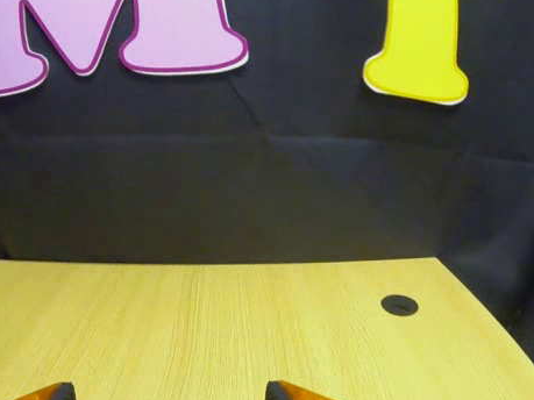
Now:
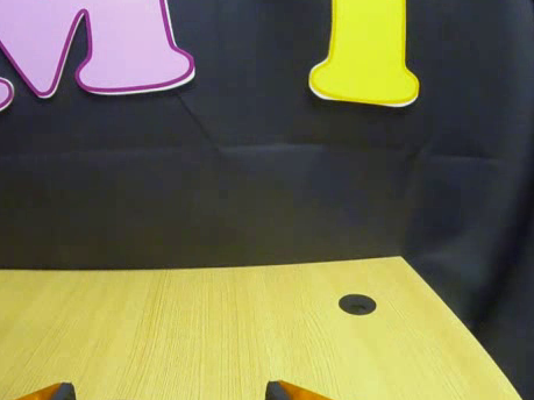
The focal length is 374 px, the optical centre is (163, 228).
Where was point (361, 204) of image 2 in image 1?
[404, 203]
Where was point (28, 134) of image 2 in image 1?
[62, 115]
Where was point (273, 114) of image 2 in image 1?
[325, 106]
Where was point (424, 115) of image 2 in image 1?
[469, 115]
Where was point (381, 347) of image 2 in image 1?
[425, 349]
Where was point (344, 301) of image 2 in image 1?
[386, 302]
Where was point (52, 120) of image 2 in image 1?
[90, 101]
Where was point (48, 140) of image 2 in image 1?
[84, 122]
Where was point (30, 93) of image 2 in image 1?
[68, 70]
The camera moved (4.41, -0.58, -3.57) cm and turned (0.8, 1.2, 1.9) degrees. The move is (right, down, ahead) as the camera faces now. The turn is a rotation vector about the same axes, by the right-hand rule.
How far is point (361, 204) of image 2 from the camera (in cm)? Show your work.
In image 1: (404, 203)
Lens distortion: too large to triangulate
Estimated depth ≈ 53.3 cm
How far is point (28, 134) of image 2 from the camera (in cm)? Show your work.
In image 1: (62, 115)
Lens distortion: too large to triangulate
Estimated depth ≈ 49.7 cm
